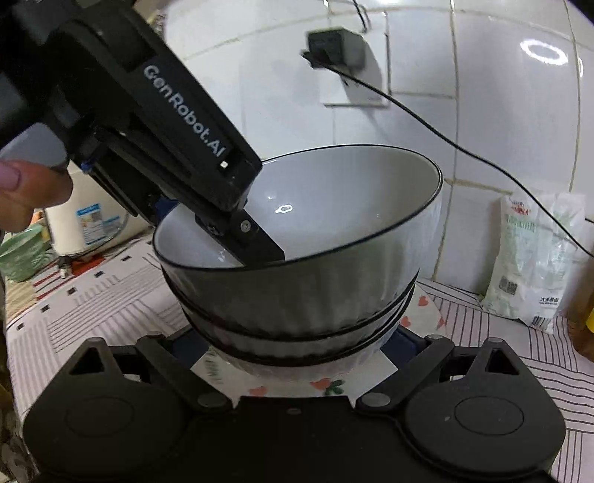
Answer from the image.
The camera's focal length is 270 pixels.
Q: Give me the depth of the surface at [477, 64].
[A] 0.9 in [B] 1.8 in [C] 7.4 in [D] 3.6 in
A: C
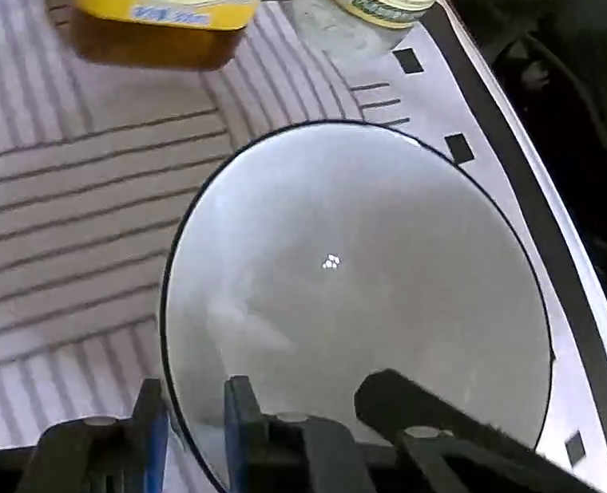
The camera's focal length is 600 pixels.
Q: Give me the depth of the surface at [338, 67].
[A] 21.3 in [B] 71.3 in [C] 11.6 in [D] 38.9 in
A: C
